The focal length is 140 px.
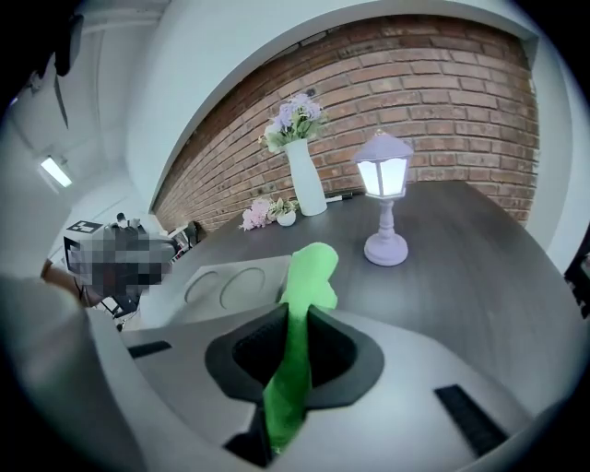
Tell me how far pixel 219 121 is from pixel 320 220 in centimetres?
87.1

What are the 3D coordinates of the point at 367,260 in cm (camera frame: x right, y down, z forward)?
(12.0, 4.0, 22.3)

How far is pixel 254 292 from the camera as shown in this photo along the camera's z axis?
176 millimetres

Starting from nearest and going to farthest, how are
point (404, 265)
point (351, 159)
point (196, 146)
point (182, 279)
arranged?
point (404, 265) → point (182, 279) → point (351, 159) → point (196, 146)

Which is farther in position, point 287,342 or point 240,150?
point 240,150

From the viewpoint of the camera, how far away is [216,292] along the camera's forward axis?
0.651 feet

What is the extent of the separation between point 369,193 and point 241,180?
0.859m

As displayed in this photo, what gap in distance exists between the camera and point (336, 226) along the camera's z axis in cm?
35.2

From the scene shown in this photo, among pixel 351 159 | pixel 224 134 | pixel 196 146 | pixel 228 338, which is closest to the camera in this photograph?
pixel 228 338

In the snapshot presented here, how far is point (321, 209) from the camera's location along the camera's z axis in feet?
1.484

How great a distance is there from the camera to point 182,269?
445 millimetres

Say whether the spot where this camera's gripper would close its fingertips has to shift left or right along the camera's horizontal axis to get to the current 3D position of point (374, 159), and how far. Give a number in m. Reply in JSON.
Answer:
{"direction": "right", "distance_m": 0.093}

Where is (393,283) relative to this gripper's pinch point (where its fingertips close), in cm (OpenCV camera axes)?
(14.2, 1.2, 6.3)

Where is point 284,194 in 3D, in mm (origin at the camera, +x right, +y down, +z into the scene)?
(-74, -235, 754)

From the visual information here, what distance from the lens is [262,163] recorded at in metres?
0.698

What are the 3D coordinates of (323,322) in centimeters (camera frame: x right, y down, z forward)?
(1.5, 5.2, 7.6)

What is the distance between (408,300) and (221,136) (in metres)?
1.087

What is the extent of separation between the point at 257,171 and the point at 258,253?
22.89 inches

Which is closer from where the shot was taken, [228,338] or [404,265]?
[228,338]

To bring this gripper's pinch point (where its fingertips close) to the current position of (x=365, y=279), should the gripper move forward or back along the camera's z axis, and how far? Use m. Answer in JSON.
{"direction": "forward", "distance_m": 0.086}

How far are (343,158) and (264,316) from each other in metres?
0.622

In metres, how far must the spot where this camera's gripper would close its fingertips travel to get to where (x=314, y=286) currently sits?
0.025

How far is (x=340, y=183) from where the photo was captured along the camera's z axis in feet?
1.937

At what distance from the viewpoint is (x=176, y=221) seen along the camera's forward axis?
1.936m

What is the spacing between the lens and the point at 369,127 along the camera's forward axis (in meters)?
0.410

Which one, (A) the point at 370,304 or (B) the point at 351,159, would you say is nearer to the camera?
(A) the point at 370,304

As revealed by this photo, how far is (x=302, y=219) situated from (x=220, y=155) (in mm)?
787
